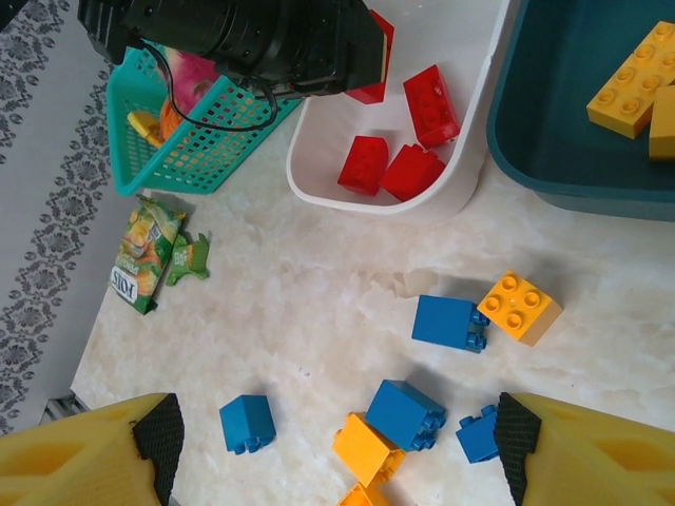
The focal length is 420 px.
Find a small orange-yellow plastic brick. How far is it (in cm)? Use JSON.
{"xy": [619, 108], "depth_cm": 25.4}
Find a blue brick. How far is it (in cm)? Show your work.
Location: (448, 322)
Endpoints: (415, 314), (484, 329)
Size in the image = √((484 − 415)² + (329 − 314)²) = 71 px
Physical size ≈ 4.8 cm
Distance = focal length × physical size ÷ size in the image = 420 × 4.8 ÷ 71 = 28.4 cm
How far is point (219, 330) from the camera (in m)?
0.458
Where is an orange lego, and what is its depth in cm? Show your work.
Location: (519, 308)
Endpoints: (493, 287), (546, 329)
Size in the image = √((546 − 493)² + (329 − 287)²) = 68 px
Physical size ≈ 4.3 cm
Distance = focal length × physical size ÷ size in the image = 420 × 4.3 ÷ 68 = 26.6 cm
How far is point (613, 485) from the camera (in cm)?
5.7
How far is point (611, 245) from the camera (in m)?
0.259
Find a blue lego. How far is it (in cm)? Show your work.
Location: (408, 419)
Endpoints: (375, 396), (435, 437)
Size in the image = √((435 − 375)² + (437 − 396)²) = 73 px
Physical size ≈ 5.0 cm
Distance = focal length × physical size ÷ size in the image = 420 × 5.0 ÷ 73 = 28.8 cm
